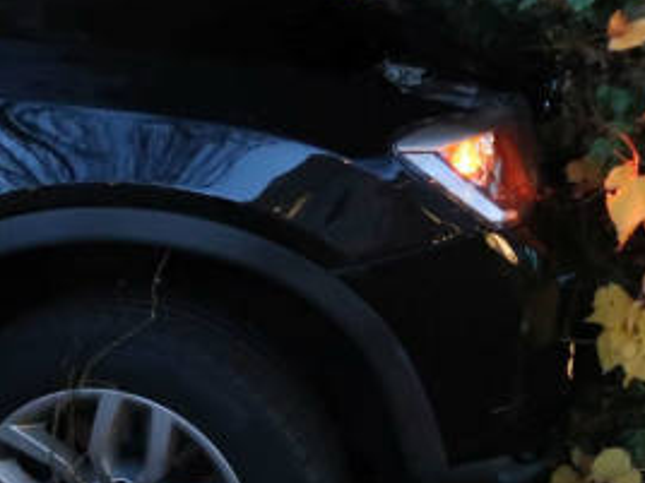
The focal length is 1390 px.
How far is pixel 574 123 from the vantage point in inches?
115

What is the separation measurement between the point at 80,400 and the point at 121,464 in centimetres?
16

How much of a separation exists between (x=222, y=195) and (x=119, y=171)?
0.19m

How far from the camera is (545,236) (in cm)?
274

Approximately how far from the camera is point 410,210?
2.51m

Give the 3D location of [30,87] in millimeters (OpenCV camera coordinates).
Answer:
(-543, -286, 2545)

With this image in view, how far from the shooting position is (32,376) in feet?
8.35

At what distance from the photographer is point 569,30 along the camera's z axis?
305 centimetres

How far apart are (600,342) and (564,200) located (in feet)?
1.02

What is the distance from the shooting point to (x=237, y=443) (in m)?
2.50

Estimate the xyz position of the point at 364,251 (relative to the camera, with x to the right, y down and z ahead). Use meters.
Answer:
(0.07, 0.02, 2.49)

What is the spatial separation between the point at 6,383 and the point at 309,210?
659mm

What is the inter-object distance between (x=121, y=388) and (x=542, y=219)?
877 mm

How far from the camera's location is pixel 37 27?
2.67 meters

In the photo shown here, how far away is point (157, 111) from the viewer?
2.50m

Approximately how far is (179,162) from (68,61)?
324 millimetres

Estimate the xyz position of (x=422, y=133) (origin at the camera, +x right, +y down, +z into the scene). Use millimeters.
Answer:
(180, -197, 2555)

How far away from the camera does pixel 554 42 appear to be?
3062 millimetres
